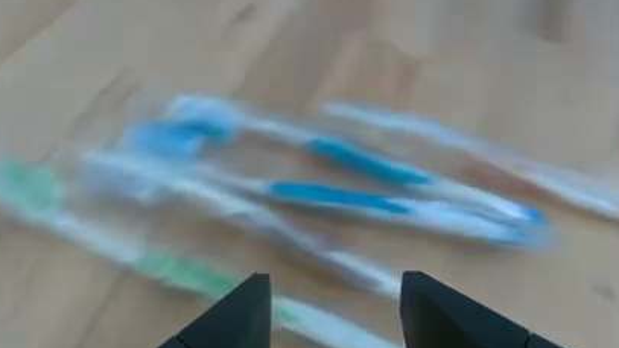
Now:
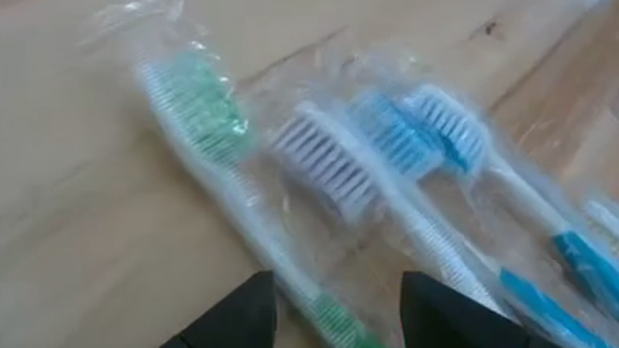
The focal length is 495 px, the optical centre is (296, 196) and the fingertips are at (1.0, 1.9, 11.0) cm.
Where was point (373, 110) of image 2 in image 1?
[142, 134]
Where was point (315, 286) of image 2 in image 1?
[137, 250]
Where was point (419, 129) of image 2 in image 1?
[180, 130]
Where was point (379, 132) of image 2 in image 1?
[152, 141]
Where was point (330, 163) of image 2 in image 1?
[119, 177]
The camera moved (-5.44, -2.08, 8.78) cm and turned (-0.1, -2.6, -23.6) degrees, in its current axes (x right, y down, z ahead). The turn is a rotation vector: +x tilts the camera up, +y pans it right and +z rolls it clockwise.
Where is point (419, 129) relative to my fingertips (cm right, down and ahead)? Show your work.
Match in image 1: (180, 130)
Lens distortion: small
Corrected for the turn = (180, 130) rotated by (0.1, 2.6, 23.6) degrees = (239, 94)
Shift in x = 239 - 419 = -180 px
Pixels from centre = 239 - 296 = -57 px
Depth = (focal length * move right - pixels from centre * move ahead) / shift = (495 * (-5.44) - (-57) * 8.78) / (-180) = (-2692.8 - (-500.46)) / (-180) = -2192.34 / (-180) = 12.2 cm
Right of the camera = (x - centre x) * depth / focal length = (419 - 296) * 12.2 / 495 = 3.0 cm
Down from the camera = (y - centre y) * depth / focal length = (129 - 196) * 12.2 / 495 = -1.7 cm
From the fingertips = (right, down, depth) - fingertips = (3.0, -1.7, 12.2) - (1.0, 1.9, 11.0) = (2.0, -3.6, 1.2) cm
Would the fingertips close on that exact spot? no
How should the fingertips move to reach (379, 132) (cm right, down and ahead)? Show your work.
Match in image 1: (152, 141)
Lens distortion: small
Corrected for the turn = (152, 141) rotated by (0.1, 2.6, 23.6) degrees = (209, 93)
Shift in x = 209 - 379 = -170 px
Pixels from centre = 209 - 296 = -87 px
Depth = (focal length * move right - pixels from centre * move ahead) / shift = (495 * (-5.44) - (-87) * 8.78) / (-170) = (-2692.8 - (-763.86)) / (-170) = -1928.94 / (-170) = 11.3 cm
Right of the camera = (x - centre x) * depth / focal length = (379 - 296) * 11.3 / 495 = 1.9 cm
Down from the camera = (y - centre y) * depth / focal length = (132 - 196) * 11.3 / 495 = -1.5 cm
From the fingertips = (right, down, depth) - fingertips = (1.9, -1.5, 11.3) - (1.0, 1.9, 11.0) = (0.9, -3.4, 0.3) cm
Would the fingertips close on that exact spot? no
